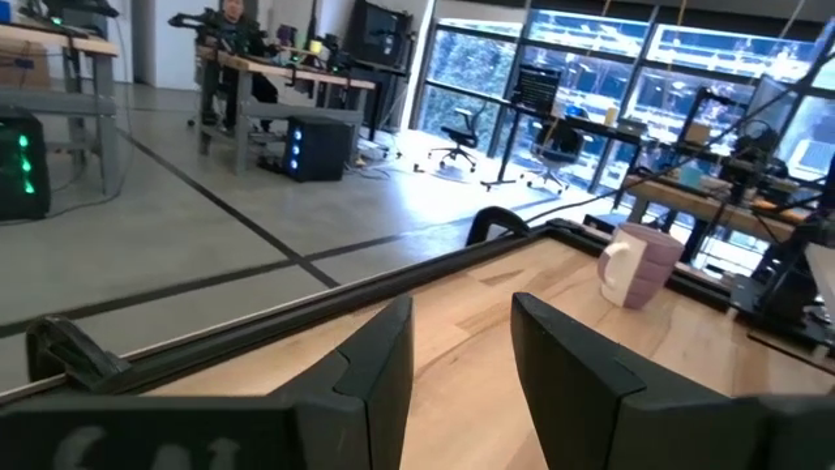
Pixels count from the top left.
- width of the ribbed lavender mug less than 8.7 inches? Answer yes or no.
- Yes
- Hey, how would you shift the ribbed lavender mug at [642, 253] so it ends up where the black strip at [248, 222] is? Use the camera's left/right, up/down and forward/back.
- Left: 50.7 inches, up: 4.6 inches, forward: 74.6 inches
